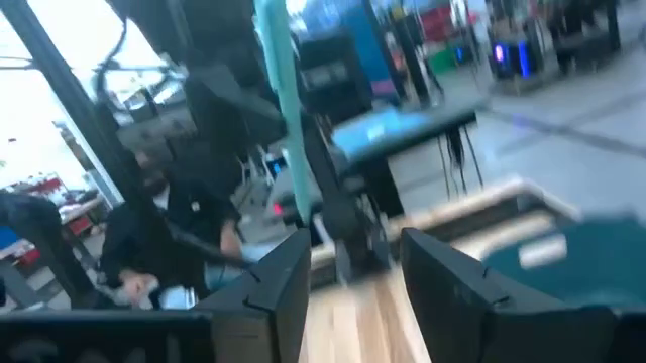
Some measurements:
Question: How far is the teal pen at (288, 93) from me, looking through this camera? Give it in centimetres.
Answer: 17.4 centimetres

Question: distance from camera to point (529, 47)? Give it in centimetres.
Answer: 408.5 centimetres

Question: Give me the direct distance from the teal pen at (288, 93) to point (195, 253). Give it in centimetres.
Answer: 61.5 centimetres

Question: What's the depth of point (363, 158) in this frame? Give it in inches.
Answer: 39.9 inches

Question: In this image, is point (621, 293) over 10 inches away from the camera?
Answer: Yes

